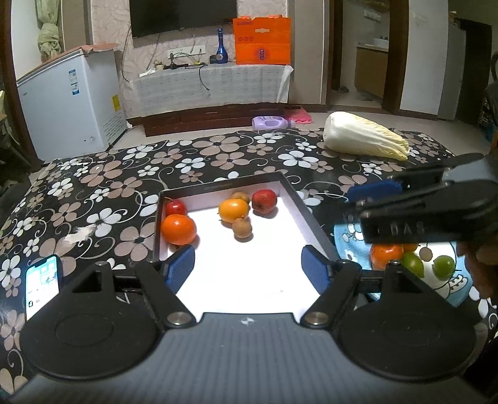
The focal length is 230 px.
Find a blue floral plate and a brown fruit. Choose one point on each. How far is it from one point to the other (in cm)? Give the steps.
Blue floral plate: pixel (351, 247), depth ≈ 25.4 cm
Brown fruit: pixel (242, 229), depth ≈ 27.2 cm
Offset across the image ≈ 13.2 cm
Depth offset = 27.2 - 25.4 = 1.8 cm
Total distance = √(offset across the image² + depth offset²) = √(13.2² + 1.8²) = 13.3 cm
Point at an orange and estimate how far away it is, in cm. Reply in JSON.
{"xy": [179, 229], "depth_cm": 25.4}
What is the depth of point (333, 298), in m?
0.066
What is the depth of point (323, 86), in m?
2.012
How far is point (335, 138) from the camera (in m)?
0.429
